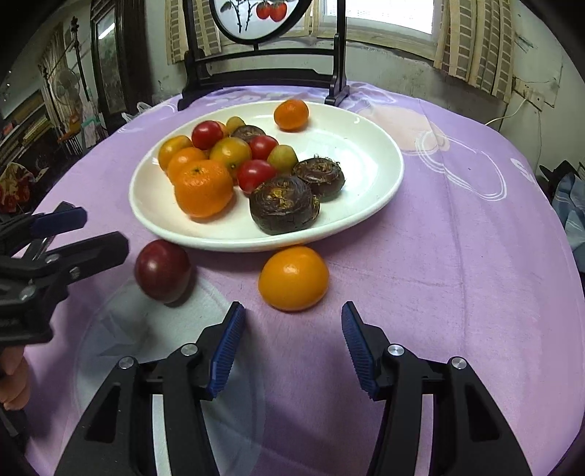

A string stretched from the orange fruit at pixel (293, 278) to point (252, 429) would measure 3.3 inches.
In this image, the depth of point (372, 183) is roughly 7.0 inches.
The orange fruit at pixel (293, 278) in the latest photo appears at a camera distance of 4.4 inches.
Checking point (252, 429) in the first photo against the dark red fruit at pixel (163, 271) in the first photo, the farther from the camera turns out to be the dark red fruit at pixel (163, 271) in the first photo.
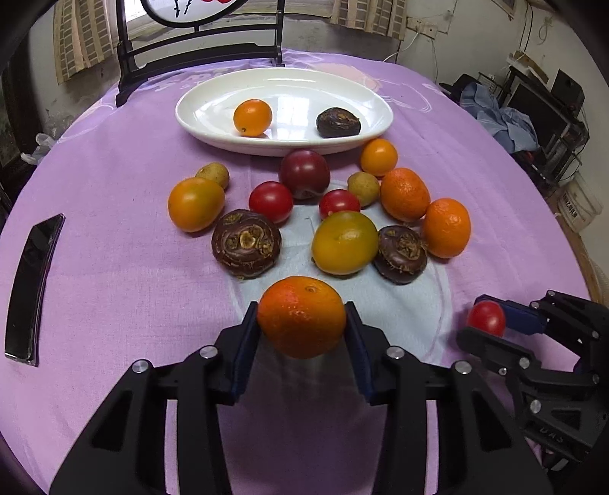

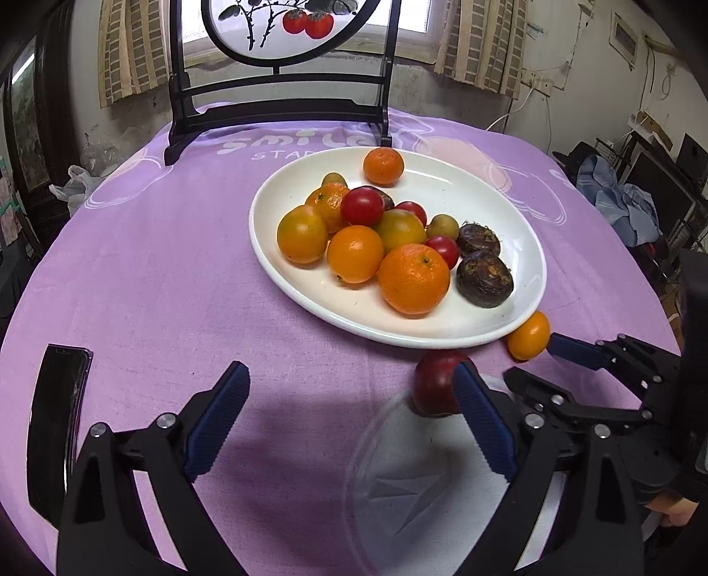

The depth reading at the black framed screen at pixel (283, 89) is 31.0 inches.
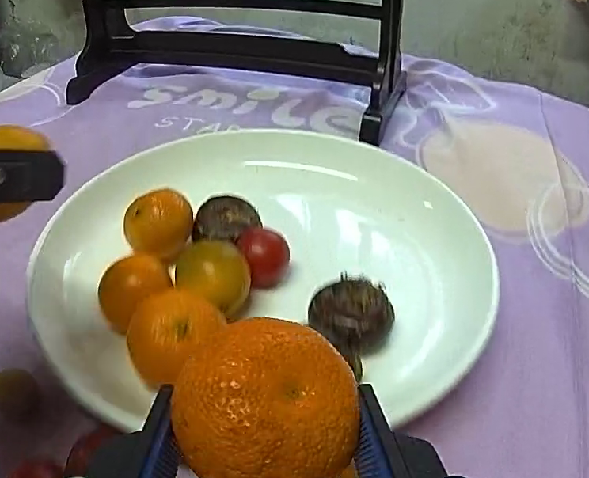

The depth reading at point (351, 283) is 9.5 inches.
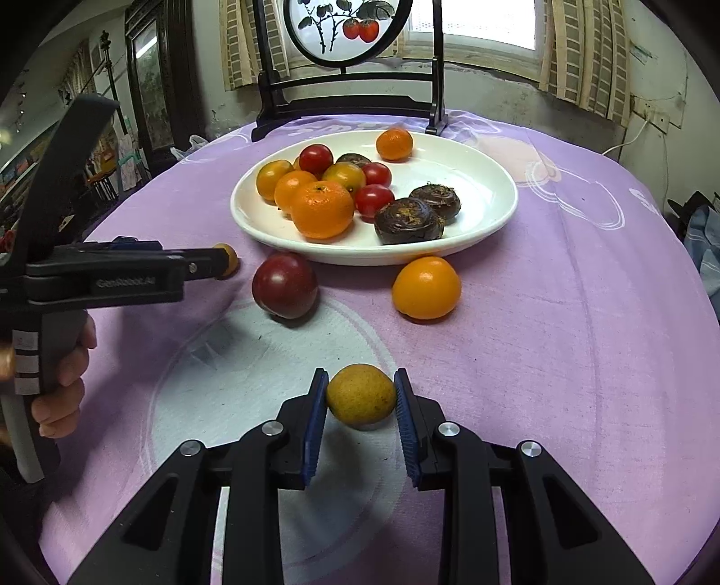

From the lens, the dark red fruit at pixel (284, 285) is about 5.7 inches away.
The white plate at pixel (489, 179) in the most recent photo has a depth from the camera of 9.0 inches.
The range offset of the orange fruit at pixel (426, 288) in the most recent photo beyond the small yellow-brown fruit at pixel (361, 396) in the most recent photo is 1.5 inches.
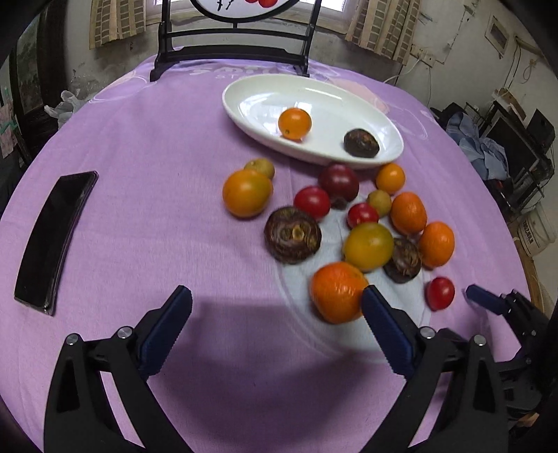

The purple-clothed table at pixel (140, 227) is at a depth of 6.0 inches.
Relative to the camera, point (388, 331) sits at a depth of 3.0 inches.
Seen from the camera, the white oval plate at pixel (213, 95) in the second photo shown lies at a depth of 10.1 inches.
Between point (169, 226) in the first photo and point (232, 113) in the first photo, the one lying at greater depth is point (232, 113) in the first photo.
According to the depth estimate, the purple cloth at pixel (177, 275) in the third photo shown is 7.4 inches from the camera.
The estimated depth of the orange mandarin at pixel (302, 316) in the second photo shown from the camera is 3.8 inches.
